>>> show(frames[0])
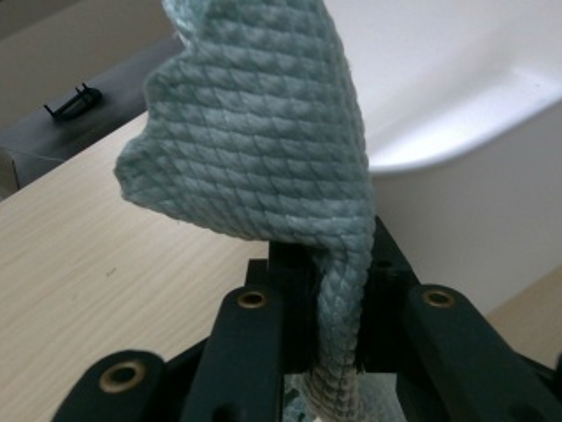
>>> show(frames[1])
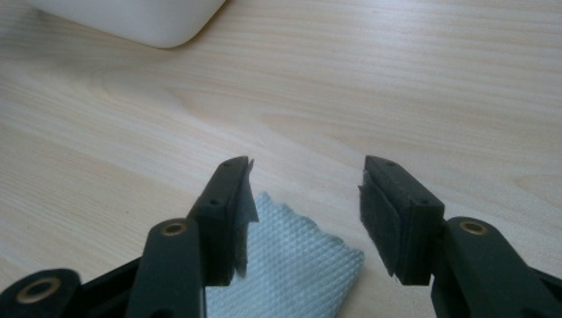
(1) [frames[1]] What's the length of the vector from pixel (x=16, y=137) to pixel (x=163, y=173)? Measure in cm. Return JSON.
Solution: {"result_cm": 14.4}
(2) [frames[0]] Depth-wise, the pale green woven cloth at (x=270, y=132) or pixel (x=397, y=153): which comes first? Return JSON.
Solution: {"result": "pale green woven cloth at (x=270, y=132)"}
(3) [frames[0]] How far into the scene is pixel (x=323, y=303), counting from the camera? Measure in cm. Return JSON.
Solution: {"result_cm": 8.1}
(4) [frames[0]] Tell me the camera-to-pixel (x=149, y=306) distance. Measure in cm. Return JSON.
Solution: {"result_cm": 26.9}
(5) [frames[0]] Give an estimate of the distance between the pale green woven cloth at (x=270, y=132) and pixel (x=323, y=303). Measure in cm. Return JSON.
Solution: {"result_cm": 3.7}
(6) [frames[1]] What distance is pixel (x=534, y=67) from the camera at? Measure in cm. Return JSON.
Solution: {"result_cm": 17.1}
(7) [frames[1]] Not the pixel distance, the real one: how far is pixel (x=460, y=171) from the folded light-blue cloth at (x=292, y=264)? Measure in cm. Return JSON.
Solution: {"result_cm": 10.2}
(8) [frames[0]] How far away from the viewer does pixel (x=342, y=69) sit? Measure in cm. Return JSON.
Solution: {"result_cm": 6.8}
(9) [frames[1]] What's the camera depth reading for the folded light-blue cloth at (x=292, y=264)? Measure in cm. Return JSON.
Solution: {"result_cm": 13.5}
